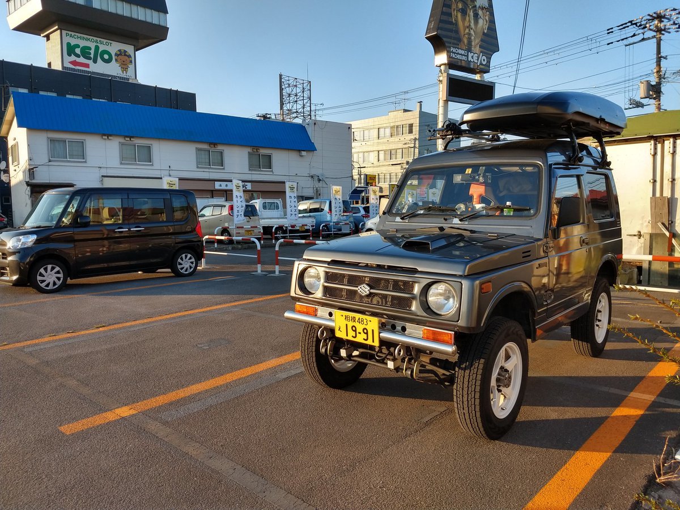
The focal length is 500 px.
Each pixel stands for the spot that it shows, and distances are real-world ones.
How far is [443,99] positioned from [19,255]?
1071cm

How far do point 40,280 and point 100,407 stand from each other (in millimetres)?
6335

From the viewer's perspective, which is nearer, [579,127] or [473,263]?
[473,263]

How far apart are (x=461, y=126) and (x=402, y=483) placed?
13.0 ft

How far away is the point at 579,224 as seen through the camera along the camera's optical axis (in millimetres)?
4680

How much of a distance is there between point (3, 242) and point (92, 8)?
53182 millimetres

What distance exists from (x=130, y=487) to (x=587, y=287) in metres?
4.32

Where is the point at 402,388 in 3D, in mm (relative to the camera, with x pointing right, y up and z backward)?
(560, -1194, -4504)

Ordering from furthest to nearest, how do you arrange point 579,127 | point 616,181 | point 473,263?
point 616,181 > point 579,127 > point 473,263

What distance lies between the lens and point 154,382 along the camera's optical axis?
467 centimetres

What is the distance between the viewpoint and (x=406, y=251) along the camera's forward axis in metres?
3.56

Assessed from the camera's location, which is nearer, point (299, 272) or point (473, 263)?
point (473, 263)

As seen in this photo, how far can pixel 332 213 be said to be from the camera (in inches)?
903

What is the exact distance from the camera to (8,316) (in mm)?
7359

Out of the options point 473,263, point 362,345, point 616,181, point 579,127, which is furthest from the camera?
point 616,181

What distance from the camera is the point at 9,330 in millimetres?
6551

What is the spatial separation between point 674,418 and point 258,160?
31514 mm

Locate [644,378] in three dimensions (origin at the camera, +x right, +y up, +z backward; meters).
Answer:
(2.90, -1.17, -4.79)

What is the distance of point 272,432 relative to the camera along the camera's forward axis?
3.65 meters

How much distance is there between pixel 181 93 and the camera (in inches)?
1940

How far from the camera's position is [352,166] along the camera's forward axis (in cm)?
3894

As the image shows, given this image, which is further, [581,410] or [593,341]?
[593,341]

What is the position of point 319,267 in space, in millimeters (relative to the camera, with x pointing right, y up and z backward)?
(-155, -94, -3867)
